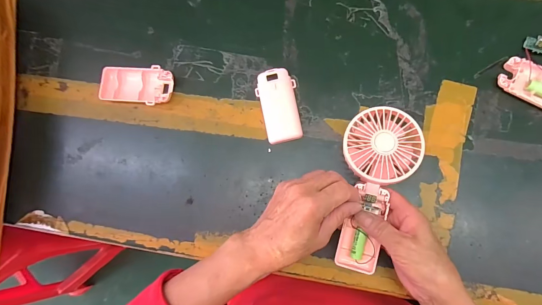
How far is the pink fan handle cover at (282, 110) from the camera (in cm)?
37.3
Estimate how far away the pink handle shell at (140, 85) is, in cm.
38.3
